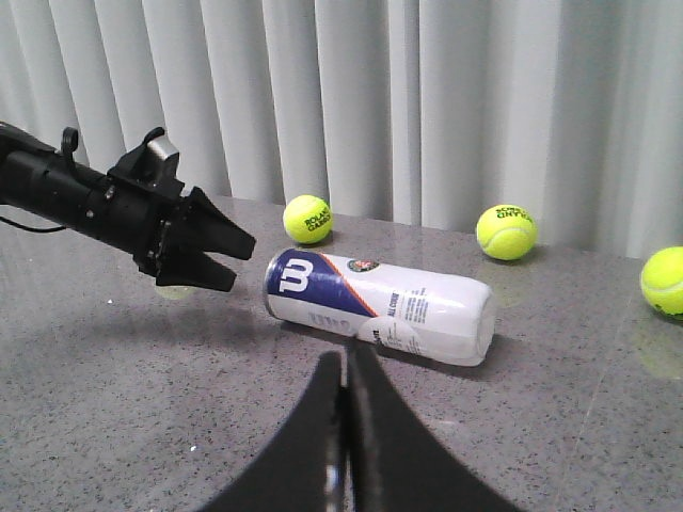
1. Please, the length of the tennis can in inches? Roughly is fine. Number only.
8
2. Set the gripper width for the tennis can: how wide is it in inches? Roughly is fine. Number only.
3
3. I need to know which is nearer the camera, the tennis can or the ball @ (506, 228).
tennis can
